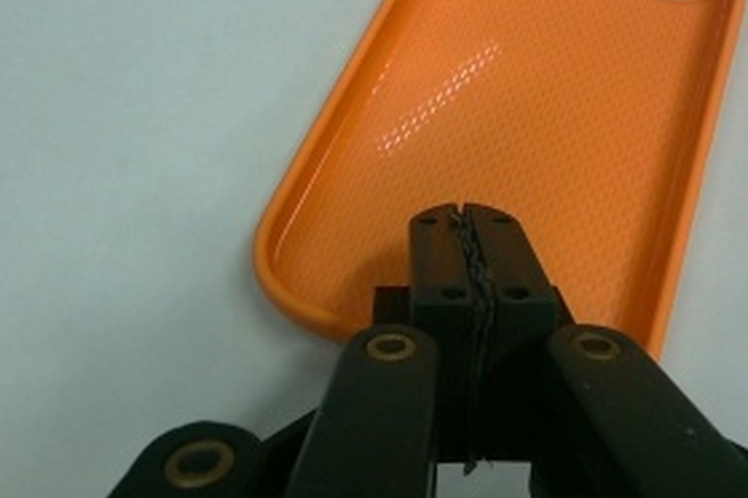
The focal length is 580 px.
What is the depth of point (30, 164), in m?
0.126
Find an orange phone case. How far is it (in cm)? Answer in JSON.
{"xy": [532, 113], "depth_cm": 13.0}
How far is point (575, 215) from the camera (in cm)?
12.0
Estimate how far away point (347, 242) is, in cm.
11.7
